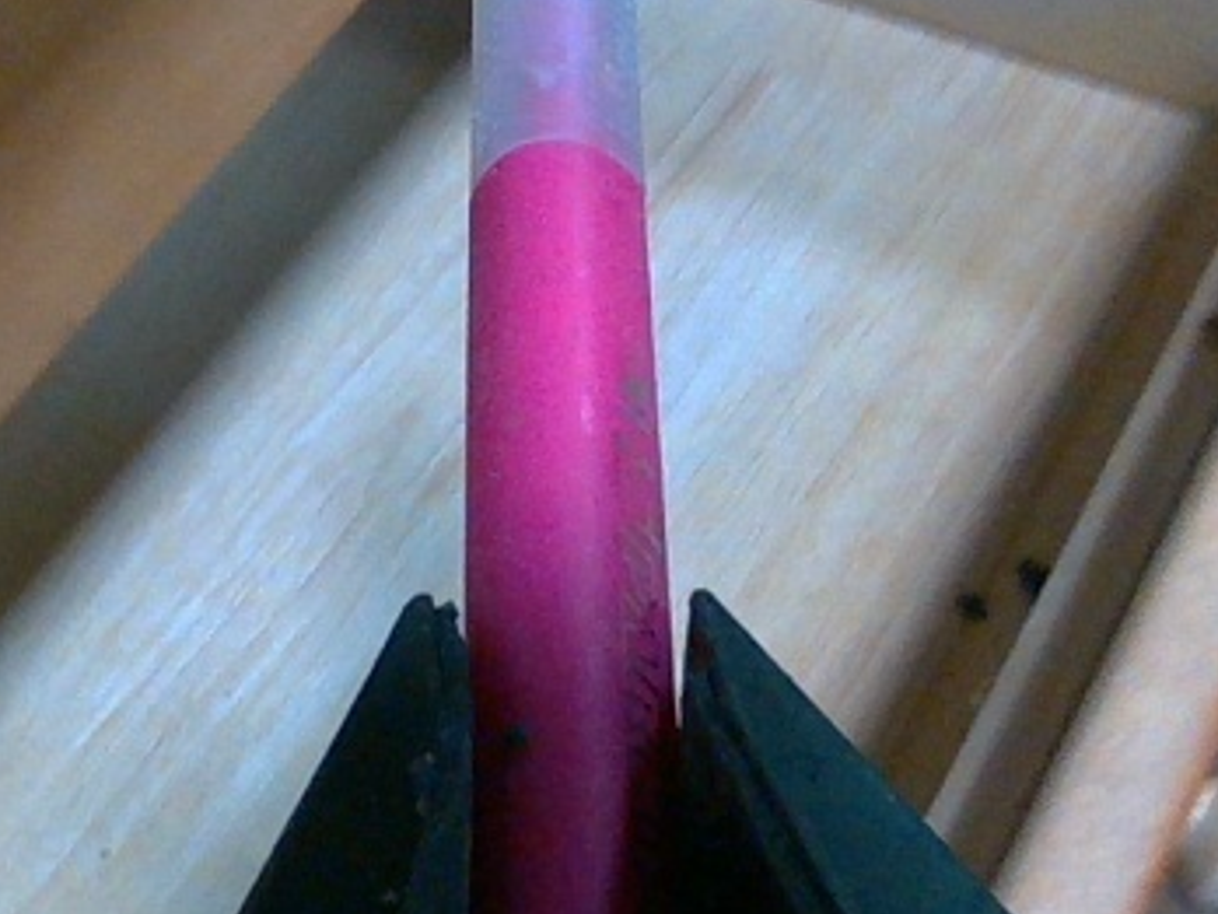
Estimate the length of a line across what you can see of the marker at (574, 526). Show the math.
Actual size ≈ 1.4 cm
Edges: (467, 530), (663, 523)
Apparent size = √((663 - 467)² + (530 - 523)²) = 196 px
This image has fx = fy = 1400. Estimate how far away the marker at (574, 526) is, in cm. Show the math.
Distance from the camera = focal length × actual size / apparent size = 1400 × 1.4 / 196 = 10.0 cm
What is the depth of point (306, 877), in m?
0.075
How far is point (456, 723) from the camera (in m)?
0.086
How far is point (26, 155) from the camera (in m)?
0.201
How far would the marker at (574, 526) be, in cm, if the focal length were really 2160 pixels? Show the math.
Distance from the camera = focal length × actual size / apparent size = 2160 × 1.4 / 196 = 15.4 cm
